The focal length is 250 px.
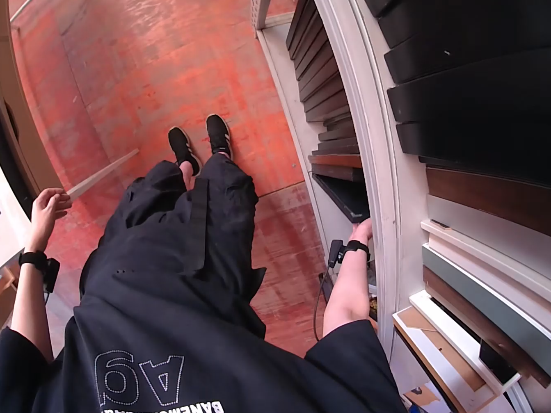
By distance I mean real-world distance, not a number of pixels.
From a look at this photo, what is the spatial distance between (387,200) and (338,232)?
101.8 cm

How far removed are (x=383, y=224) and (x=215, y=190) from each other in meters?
0.40

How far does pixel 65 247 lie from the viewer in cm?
124.5

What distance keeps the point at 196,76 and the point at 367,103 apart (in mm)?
1064

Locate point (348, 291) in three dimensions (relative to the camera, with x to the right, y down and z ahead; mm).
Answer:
(137, 159, 441)

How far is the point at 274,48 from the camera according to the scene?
2.855 feet

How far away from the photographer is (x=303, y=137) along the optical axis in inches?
41.45

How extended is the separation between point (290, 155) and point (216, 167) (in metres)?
0.65

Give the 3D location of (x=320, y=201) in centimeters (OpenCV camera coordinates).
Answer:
(21.6, -2.6, 119.5)

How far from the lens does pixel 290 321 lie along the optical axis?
1.65 meters

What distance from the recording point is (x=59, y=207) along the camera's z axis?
36.9 centimetres

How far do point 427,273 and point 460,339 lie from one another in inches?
4.72

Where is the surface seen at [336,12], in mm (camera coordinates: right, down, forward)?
(60, -186, 183)

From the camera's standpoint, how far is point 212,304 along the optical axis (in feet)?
1.00

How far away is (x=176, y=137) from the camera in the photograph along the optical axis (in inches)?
43.70

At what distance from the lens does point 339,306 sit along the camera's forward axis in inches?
16.39

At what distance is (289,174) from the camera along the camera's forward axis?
4.284 ft

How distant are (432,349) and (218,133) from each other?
43.94 inches
